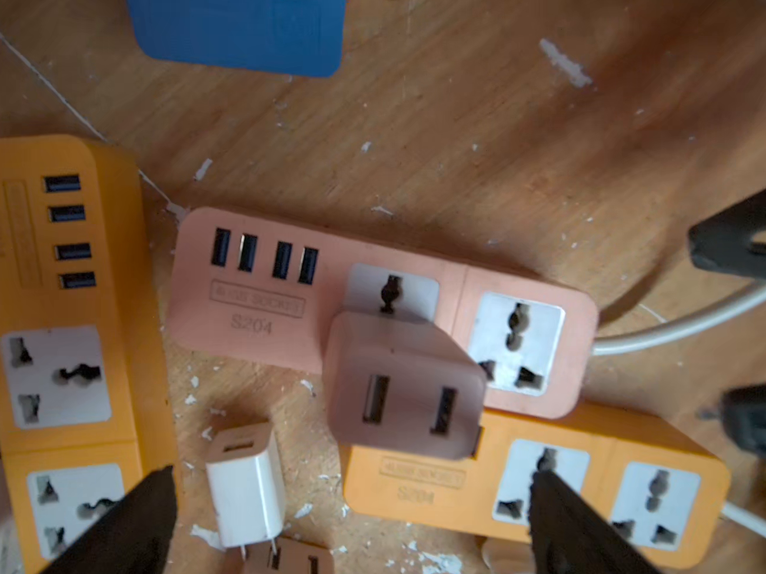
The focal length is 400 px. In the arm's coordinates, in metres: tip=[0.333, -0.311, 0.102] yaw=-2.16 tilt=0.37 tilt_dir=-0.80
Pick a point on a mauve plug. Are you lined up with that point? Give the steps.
Mauve plug: at (405, 387)
Spot straight below the gripper: (332, 364)
Offset right in the image ≈ 0.016 m
Offset up in the image ≈ 0.020 m, ignoring height (the point only appears below the landing spot because of the viewpoint)
Image right, in the arm's axes = (cos(yaw), sin(yaw)) = (cos(-2.16), sin(-2.16)) = (-0.556, -0.831)
Image up, in the arm's axes = (-sin(yaw), cos(yaw)) = (0.831, -0.556)
Move = offset right × image right + offset up × image up = 0.016 × (-0.556, -0.831) + 0.020 × (0.831, -0.556) = (0.008, -0.024) m
Goal = tip + move = (0.333, -0.311) + (0.008, -0.024) = (0.341, -0.335) m
Length of the move = √(0.008² + (-0.024)²) = 0.025 m
Lined up (within 0.02 m)? 0.025 ≥ 0.02, so no
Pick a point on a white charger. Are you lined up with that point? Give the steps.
White charger: at (245, 491)
Spot straight below the gripper: (332, 364)
Offset right in the image ≈ -0.036 m
Offset up in the image ≈ -0.040 m
Image right, in the arm's axes = (cos(yaw), sin(yaw)) = (cos(-2.16), sin(-2.16)) = (-0.556, -0.831)
Image up, in the arm's axes = (-sin(yaw), cos(yaw)) = (0.831, -0.556)
Move = offset right × image right + offset up × image up = -0.036 × (-0.556, -0.831) + (-0.040) × (0.831, -0.556) = (-0.013, 0.052) m
Goal = tip + move = (0.333, -0.311) + (-0.013, 0.052) = (0.320, -0.259) m
Length of the move = √((-0.013)² + 0.052²) = 0.054 m
Lined up (within 0.02 m)? 0.054 ≥ 0.02, so no
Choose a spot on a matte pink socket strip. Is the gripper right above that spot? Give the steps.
Matte pink socket strip: at (265, 289)
Spot straight below the gripper: (332, 364)
Offset right in the image ≈ -0.025 m
Offset up in the image ≈ 0.037 m
Image right, in the arm's axes = (cos(yaw), sin(yaw)) = (cos(-2.16), sin(-2.16)) = (-0.556, -0.831)
Image up, in the arm's axes = (-sin(yaw), cos(yaw)) = (0.831, -0.556)
Move = offset right × image right + offset up × image up = -0.025 × (-0.556, -0.831) + 0.037 × (0.831, -0.556) = (0.045, 0.000) m
Goal = tip + move = (0.333, -0.311) + (0.045, 0.000) = (0.378, -0.311) m
Length of the move = √(0.045² + 0.000²) = 0.045 m
Lined up (within 0.02 m)? 0.045 ≥ 0.02, so no
